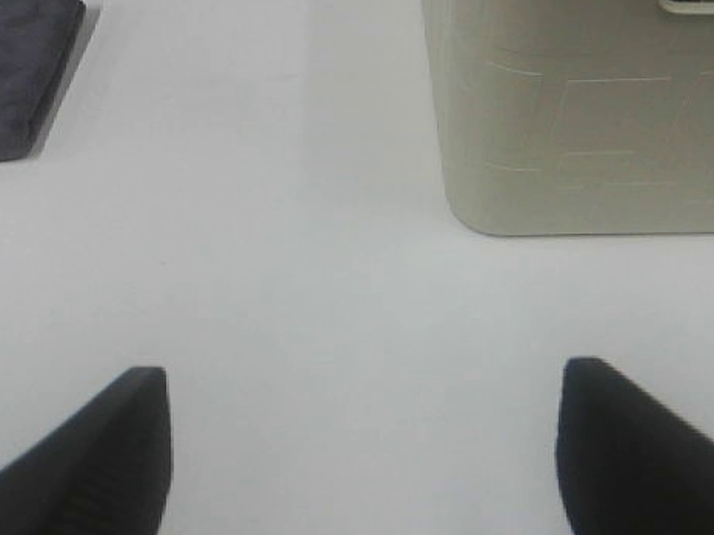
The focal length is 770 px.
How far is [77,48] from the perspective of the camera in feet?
1.831

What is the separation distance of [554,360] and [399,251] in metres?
0.105

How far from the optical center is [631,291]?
16.85 inches

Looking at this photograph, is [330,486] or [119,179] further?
[119,179]

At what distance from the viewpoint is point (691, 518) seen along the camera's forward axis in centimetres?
8.1

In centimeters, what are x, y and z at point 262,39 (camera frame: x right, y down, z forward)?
(-7.0, -16.9, 56.2)

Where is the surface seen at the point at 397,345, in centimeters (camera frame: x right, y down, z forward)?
(2.2, 4.1, 40.9)

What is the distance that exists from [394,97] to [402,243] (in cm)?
12.7

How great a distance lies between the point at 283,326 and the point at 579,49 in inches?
8.07

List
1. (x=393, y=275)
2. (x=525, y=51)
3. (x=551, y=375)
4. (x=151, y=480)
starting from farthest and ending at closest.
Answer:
1. (x=393, y=275)
2. (x=551, y=375)
3. (x=525, y=51)
4. (x=151, y=480)

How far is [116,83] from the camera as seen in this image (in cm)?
53.5

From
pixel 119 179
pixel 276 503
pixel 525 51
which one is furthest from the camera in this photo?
pixel 119 179

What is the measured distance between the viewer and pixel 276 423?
384mm

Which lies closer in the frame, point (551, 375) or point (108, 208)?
point (551, 375)

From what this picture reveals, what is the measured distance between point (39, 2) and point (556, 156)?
0.398 metres

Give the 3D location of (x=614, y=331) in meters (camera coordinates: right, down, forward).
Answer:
(0.137, 0.034, 0.413)

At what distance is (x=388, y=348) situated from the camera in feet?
1.338

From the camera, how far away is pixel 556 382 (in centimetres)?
39.6

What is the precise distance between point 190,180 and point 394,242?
136mm

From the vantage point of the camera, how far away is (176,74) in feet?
1.771

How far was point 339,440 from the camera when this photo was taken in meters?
0.379

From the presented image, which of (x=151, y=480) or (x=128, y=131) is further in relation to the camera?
(x=128, y=131)

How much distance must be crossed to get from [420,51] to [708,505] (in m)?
0.506
